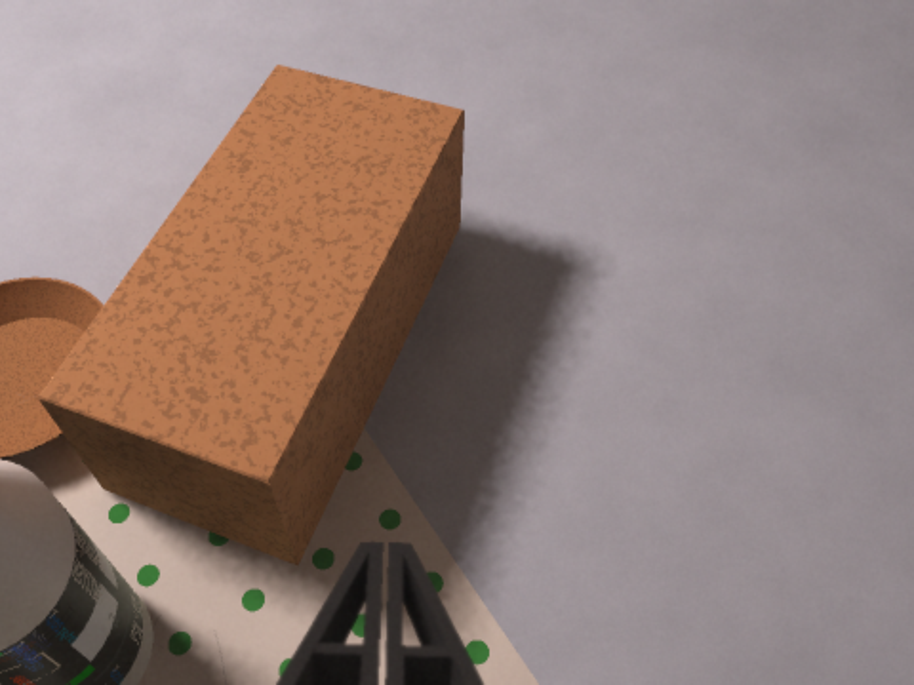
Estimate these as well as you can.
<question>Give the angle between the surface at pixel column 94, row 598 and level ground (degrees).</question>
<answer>90°</answer>
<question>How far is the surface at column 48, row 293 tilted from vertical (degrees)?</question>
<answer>34°</answer>
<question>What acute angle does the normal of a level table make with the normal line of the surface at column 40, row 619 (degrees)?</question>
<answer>90°</answer>
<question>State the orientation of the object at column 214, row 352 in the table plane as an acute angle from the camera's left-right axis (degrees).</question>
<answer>70°</answer>
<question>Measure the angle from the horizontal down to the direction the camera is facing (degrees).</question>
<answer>56°</answer>
